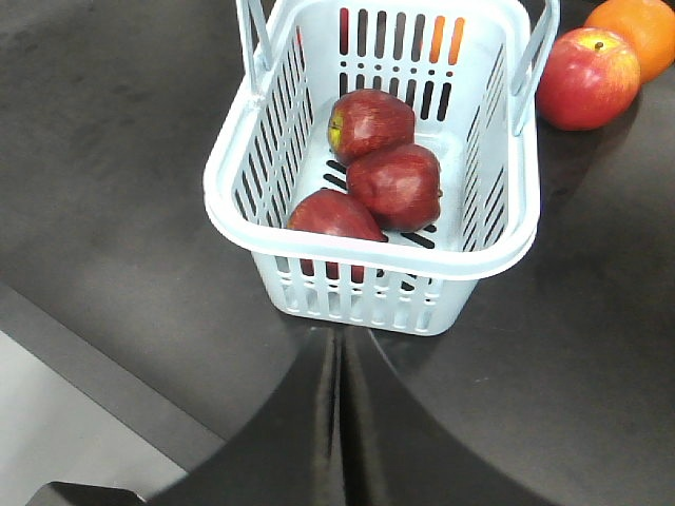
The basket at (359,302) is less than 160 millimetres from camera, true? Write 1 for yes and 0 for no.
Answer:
0
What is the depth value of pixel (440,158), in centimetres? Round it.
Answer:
Roughly 52 centimetres.
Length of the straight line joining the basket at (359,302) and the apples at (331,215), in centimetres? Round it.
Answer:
approx 7 centimetres
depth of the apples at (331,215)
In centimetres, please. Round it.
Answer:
It's about 39 centimetres away.
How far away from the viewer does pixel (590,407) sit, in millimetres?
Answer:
It's about 382 millimetres away.
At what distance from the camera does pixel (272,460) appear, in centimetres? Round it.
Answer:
I'd say 7 centimetres.
